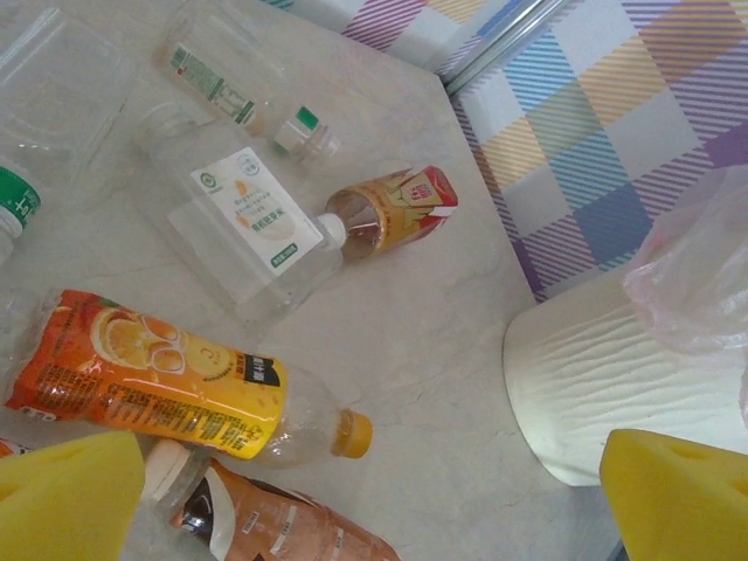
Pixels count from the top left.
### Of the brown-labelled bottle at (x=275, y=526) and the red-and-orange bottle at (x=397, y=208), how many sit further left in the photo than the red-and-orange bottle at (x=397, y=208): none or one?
One.

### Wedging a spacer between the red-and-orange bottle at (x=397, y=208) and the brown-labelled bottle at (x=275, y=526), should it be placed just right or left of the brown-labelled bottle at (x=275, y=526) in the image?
Right.

